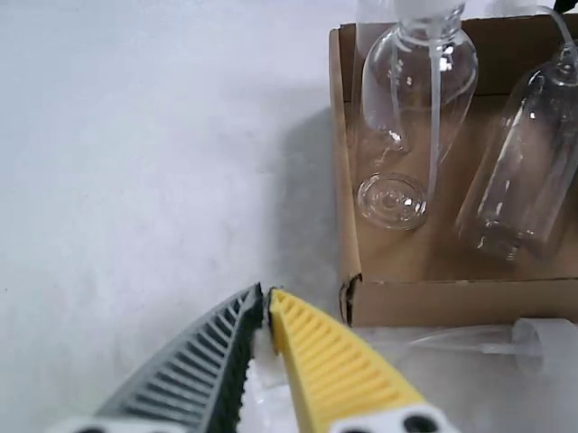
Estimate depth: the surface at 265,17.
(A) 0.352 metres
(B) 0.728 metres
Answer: (A)
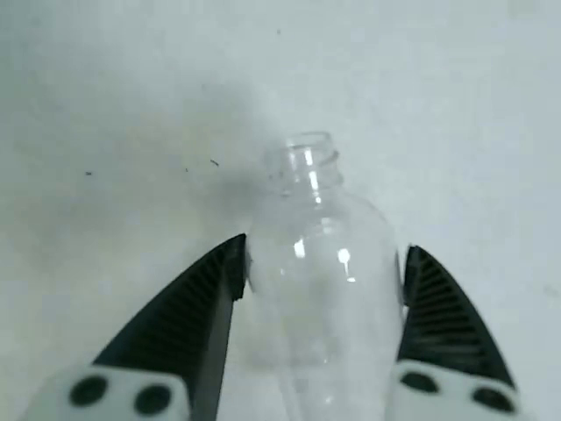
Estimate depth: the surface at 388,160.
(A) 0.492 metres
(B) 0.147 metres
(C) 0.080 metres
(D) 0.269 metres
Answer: (B)
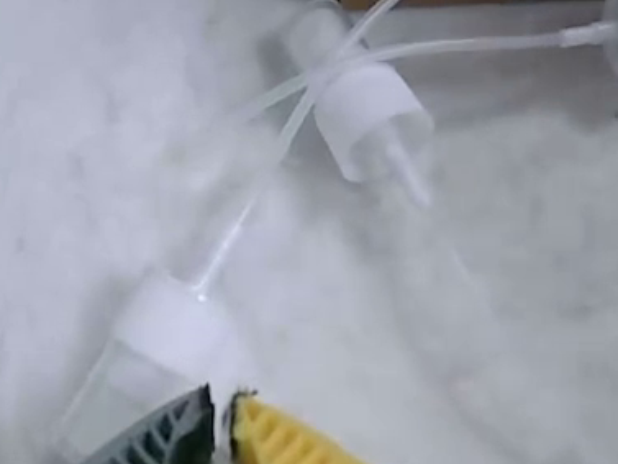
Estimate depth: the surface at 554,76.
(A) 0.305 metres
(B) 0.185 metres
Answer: (B)
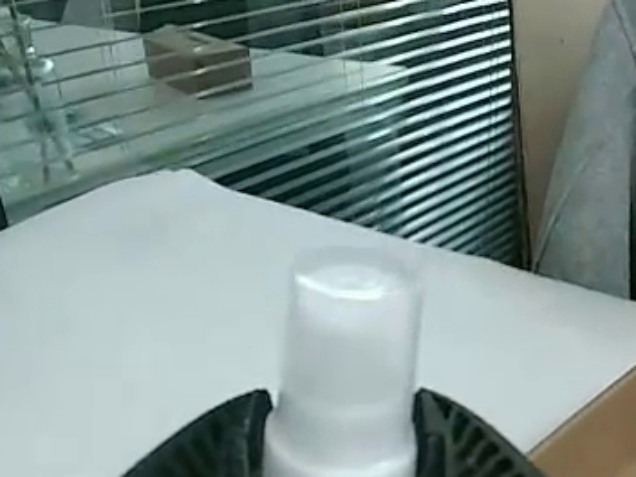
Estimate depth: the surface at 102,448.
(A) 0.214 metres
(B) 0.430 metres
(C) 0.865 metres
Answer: (B)
